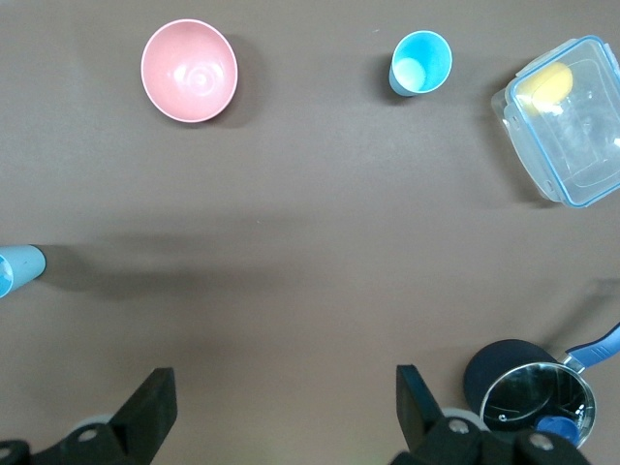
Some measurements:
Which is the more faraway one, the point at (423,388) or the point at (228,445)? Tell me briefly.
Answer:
the point at (228,445)
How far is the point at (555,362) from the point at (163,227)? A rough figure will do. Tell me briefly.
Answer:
I'd say 644mm.
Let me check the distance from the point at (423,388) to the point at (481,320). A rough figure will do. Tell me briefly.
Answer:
About 561mm apart.
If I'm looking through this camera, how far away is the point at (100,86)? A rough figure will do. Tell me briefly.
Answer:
Close to 570mm.
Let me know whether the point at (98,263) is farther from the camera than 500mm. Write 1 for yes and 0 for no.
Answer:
1
